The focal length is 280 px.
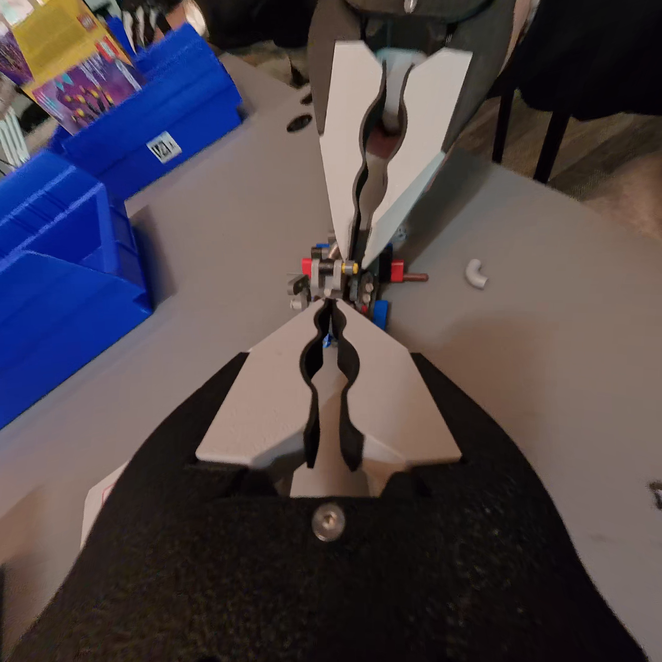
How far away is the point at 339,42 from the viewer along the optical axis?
0.435ft

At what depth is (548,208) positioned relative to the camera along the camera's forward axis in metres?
0.182

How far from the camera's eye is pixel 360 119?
13.5 cm

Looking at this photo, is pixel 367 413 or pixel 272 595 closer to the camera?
pixel 272 595

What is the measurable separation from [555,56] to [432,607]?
0.963 feet

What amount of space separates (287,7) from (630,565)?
112.4cm

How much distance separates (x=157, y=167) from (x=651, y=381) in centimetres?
63.6

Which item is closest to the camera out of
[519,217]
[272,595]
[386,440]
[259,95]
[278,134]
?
[272,595]

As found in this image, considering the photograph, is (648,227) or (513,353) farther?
(648,227)

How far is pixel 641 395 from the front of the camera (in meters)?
0.127

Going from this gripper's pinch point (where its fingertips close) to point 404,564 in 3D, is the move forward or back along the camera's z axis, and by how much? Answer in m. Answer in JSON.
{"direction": "back", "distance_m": 0.108}

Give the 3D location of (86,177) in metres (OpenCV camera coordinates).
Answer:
(-0.287, -0.180, 0.325)

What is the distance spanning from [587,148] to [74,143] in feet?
5.107

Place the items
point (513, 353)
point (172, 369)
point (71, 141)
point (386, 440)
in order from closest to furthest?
point (386, 440) < point (513, 353) < point (172, 369) < point (71, 141)

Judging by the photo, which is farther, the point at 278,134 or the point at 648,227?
the point at 278,134

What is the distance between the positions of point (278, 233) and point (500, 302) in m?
0.196

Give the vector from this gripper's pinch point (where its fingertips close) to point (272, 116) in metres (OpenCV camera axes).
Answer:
(-0.079, -0.276, 0.223)

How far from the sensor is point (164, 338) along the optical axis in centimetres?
25.5

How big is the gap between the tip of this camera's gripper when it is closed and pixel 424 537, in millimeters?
117

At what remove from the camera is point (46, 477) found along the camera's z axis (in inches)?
9.07

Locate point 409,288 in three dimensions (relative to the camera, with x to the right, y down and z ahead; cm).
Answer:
(5.4, -3.0, 19.2)

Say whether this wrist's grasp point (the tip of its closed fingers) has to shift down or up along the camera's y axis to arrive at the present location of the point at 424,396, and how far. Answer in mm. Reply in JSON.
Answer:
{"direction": "down", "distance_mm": 33}

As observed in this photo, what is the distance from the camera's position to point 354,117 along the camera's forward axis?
135mm

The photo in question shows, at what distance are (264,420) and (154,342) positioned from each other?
0.235 meters

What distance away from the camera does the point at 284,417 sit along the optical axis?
74mm

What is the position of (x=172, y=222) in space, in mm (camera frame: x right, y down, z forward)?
(-195, -133, 342)

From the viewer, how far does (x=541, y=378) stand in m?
0.143
